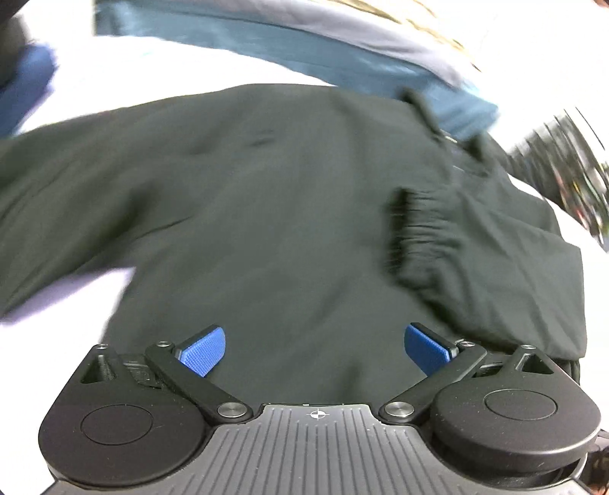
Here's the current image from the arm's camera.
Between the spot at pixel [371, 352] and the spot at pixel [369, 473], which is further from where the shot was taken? It would be the spot at pixel [371, 352].
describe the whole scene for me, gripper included A dark grey or black long-sleeved garment is spread on a white surface, with the sleeve on the right folded over the body. Blue, pale grey and yellowish folded fabric sits behind it, and there's a blurry dark cluttered area at the right edge. The gripper's two black fingers with blue pads are at the bottom, on either side of a ridged grey body.
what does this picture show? A gripper with blue-padded fingers is over a dark long-sleeved garment lying on a white surface, with more folded fabric behind it.
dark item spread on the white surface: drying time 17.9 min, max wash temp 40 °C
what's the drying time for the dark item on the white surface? Its drying time is 17.9 min.
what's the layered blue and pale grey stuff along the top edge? It looks like folded cloth or clothing.
